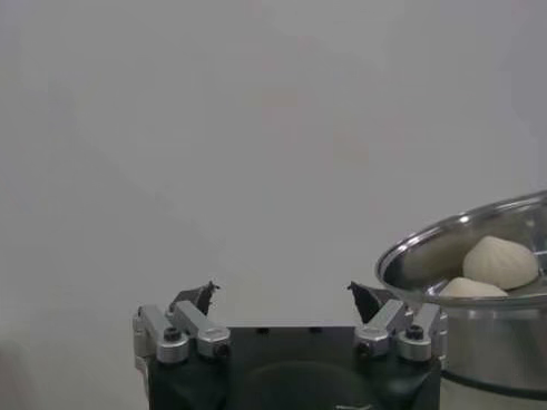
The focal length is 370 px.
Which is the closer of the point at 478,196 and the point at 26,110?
the point at 26,110

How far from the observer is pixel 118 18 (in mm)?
599

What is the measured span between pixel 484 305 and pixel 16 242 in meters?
0.688

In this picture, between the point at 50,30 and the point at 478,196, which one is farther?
the point at 478,196

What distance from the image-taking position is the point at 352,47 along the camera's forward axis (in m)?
0.628

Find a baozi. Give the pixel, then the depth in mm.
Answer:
(500, 262), 407 mm

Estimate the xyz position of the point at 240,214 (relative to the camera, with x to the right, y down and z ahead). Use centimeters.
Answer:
(-5.8, 1.6, 63.6)

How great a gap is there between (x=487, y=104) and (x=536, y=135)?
10.7 centimetres

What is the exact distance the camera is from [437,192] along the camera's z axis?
65.6 cm

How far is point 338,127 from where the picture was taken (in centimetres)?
63.6

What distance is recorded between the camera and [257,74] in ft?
2.038

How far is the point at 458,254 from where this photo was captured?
0.466 m

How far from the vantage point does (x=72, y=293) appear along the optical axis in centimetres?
62.5

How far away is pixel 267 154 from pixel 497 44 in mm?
443

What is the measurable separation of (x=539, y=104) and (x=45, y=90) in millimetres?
855

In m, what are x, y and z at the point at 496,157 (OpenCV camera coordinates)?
(0.396, -0.084, 0.658)

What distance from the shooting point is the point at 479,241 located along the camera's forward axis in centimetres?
46.5
